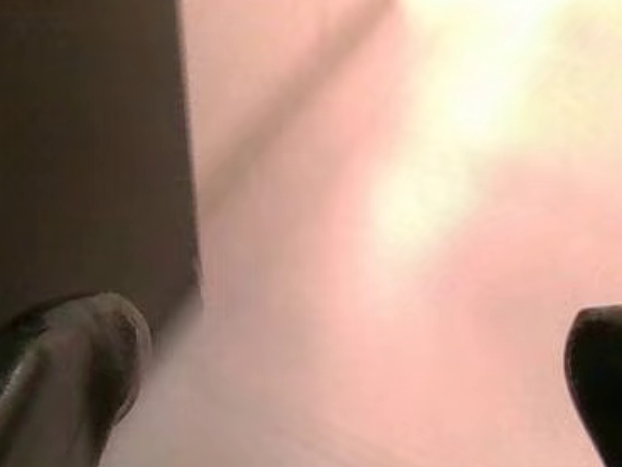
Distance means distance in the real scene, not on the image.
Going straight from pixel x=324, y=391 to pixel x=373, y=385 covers 2.4 inches.
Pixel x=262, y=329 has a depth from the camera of 34.3 inches.
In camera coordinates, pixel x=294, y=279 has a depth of 36.4 inches.
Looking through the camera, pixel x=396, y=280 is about 36.8 inches away.
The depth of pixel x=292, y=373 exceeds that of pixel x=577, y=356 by 29.2 inches.
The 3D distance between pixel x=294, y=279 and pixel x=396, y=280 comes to 5.5 inches.
